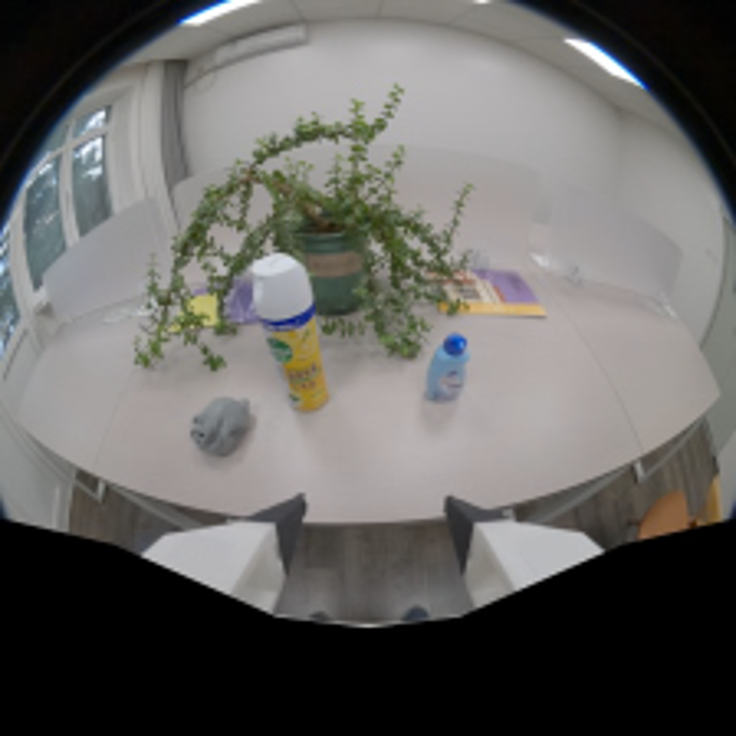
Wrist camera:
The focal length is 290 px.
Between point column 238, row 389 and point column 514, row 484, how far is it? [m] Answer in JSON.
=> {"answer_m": 0.43}
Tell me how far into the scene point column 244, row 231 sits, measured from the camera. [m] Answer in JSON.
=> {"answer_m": 0.57}
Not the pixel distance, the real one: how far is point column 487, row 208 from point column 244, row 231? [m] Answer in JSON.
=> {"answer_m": 0.57}
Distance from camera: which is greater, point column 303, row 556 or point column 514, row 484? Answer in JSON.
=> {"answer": "point column 303, row 556"}
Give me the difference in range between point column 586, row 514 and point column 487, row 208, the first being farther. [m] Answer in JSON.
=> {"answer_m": 0.30}
